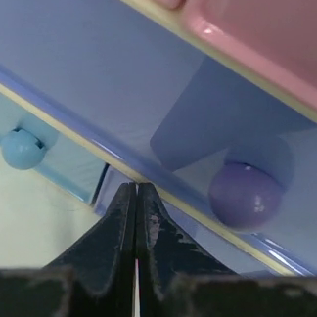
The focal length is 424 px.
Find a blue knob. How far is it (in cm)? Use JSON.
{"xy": [22, 149], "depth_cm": 18.5}
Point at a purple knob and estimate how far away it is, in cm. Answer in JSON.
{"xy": [247, 193], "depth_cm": 11.5}
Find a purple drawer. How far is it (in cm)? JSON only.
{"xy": [94, 50], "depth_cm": 10.8}
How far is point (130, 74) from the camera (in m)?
0.108
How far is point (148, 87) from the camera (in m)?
0.108
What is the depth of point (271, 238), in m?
0.144
